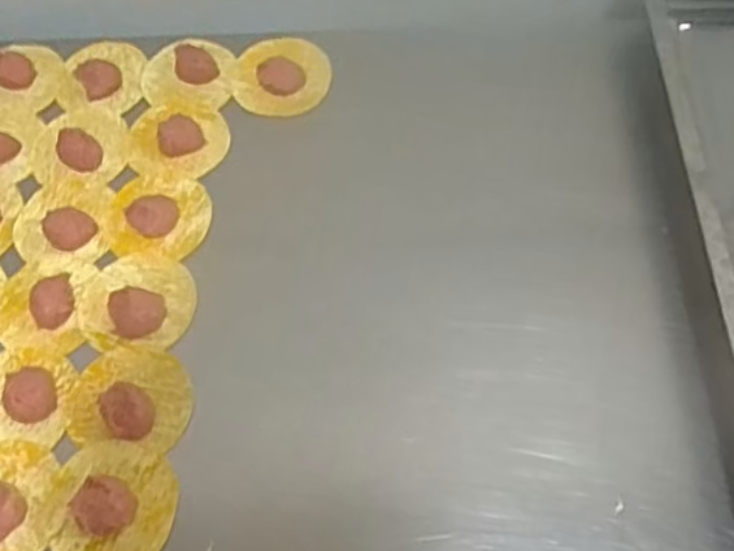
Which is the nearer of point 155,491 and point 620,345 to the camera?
point 155,491

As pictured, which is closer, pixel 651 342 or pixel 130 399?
pixel 130 399

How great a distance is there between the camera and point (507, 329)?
0.563m

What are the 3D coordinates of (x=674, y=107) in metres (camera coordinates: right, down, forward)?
(0.216, -0.118, 0.565)

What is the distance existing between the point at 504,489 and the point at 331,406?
0.403 feet

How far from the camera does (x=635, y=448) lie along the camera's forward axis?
50.6 centimetres

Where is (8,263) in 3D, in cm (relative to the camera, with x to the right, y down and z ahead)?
(-26.6, -0.9, 57.3)

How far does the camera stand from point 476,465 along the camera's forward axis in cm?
50.3

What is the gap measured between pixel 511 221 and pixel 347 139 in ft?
0.474

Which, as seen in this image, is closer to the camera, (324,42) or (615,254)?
(615,254)

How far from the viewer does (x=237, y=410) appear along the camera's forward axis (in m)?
0.524

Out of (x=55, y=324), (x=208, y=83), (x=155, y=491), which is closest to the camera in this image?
(x=155, y=491)

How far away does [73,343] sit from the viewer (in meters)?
0.543

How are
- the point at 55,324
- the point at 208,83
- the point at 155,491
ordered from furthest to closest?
the point at 208,83, the point at 55,324, the point at 155,491

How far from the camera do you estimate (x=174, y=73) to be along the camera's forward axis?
2.148 feet

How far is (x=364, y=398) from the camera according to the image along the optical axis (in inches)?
20.93

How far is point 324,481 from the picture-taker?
1.637 ft

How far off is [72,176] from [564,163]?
39.0 cm

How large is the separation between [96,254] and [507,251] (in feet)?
1.007

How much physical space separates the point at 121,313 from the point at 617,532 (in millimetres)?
349

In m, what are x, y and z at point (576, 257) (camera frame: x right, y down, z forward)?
(0.155, -0.013, 0.594)

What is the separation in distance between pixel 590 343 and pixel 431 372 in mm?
112

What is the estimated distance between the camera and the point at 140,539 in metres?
0.477
